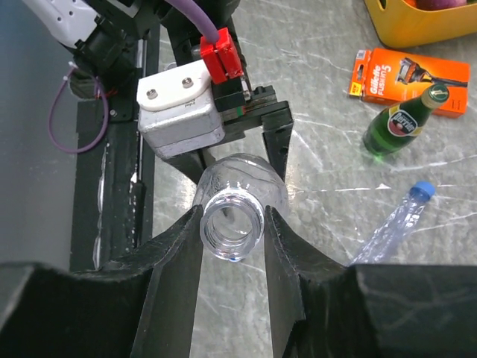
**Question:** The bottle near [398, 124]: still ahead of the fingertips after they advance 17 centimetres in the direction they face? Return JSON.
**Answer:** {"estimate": true}

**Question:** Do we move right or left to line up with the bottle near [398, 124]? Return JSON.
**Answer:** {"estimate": "right"}

